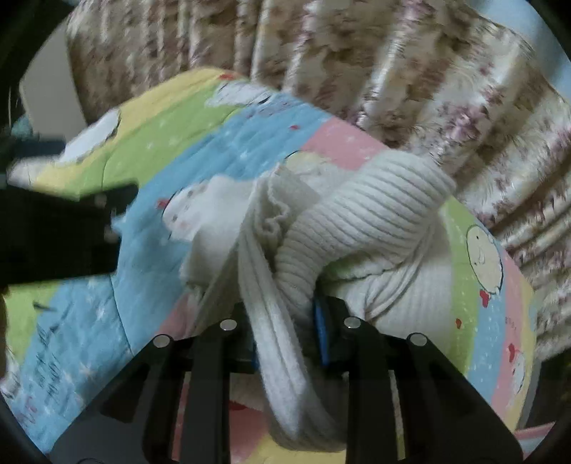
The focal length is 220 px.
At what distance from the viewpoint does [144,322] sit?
13.9 cm

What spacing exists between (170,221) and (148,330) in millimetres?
103

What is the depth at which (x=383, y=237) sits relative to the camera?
98 mm

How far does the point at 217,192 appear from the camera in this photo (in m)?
0.205

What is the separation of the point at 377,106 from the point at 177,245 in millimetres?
524

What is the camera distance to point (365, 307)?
0.110 meters

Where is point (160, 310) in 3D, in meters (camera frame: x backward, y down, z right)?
(-0.148, 0.066, -0.101)

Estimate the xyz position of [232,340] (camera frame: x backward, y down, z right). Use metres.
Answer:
(-0.072, 0.041, -0.020)

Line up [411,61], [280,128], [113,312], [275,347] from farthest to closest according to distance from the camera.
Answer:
[411,61] > [280,128] > [113,312] > [275,347]

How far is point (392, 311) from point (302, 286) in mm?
58

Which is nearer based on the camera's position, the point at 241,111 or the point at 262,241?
the point at 262,241

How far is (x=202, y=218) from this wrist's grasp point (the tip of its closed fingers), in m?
0.109

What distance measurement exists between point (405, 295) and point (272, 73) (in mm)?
668

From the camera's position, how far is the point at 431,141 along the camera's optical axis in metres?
0.426

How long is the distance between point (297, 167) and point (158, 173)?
0.537 ft

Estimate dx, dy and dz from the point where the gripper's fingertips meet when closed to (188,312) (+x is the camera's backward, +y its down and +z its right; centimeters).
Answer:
(-2.4, 3.1, -7.8)

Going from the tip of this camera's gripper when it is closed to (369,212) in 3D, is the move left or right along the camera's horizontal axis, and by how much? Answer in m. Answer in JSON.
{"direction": "right", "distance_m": 0.037}

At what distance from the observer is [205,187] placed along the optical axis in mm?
216

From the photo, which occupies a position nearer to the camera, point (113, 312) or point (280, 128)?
point (113, 312)

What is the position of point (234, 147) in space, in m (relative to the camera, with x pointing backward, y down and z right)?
(-0.256, -0.099, -0.064)

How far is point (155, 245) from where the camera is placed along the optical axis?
0.174 m

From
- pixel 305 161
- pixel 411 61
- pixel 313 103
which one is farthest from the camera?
pixel 313 103

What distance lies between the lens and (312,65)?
1.392 feet

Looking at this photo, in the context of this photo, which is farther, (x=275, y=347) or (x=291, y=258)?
(x=291, y=258)

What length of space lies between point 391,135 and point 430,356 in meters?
0.627

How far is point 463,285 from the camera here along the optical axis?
0.228m

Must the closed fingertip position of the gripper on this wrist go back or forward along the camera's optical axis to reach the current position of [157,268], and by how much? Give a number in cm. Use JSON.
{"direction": "forward", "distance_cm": 3.5}
